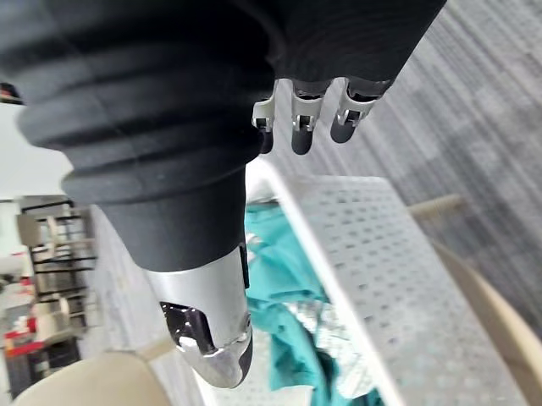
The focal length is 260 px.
Is it the case that the spot at (432, 99) lies farther from the camera than the spot at (404, 322)? Reply YES or NO.
=> YES
Is the spot at (520, 204) at less than 26 inches from the camera? Reply YES or NO.
=> YES
Which is nearer to us in this shot, the spot at (457, 190) or the spot at (370, 82)?
=> spot at (370, 82)
